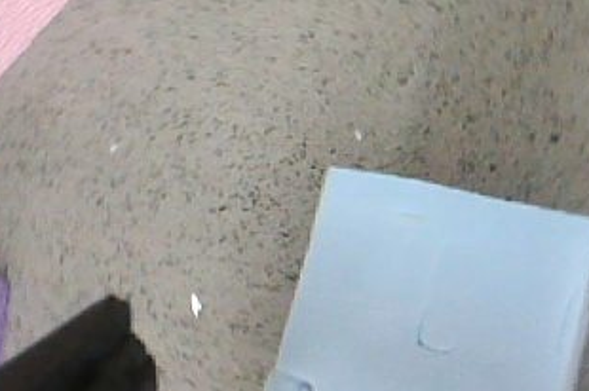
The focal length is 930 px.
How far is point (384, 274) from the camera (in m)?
0.190
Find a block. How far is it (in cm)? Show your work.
Pixel: (422, 378)
Opposite edges: (294, 304), (576, 375)
Size in the image = sqrt((576 - 294)^2 + (375 - 304)^2) = 291 px
True size ≈ 5.9 cm
Depth = focal length * true size / size in the image = 930 * 5.9 / 291 = 18.9 cm
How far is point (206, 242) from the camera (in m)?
0.328
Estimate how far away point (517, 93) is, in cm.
31.8
